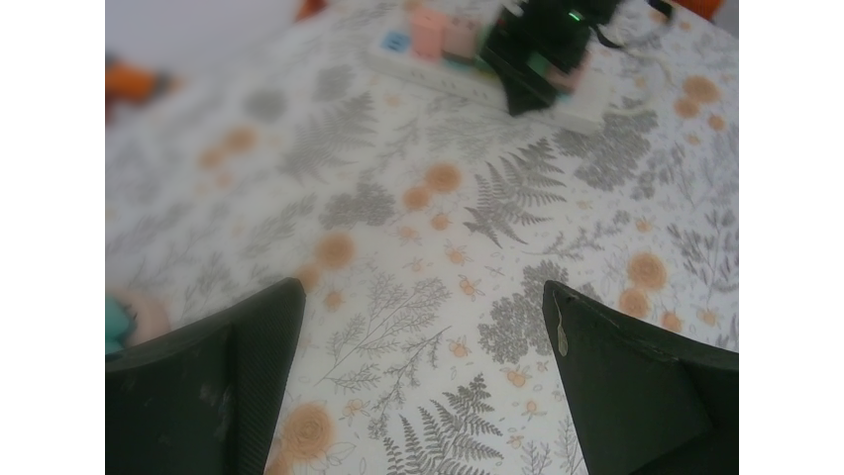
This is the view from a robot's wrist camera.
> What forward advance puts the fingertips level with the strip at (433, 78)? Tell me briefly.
Approx. 0.395m.
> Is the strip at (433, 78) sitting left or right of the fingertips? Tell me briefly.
I'm going with right.
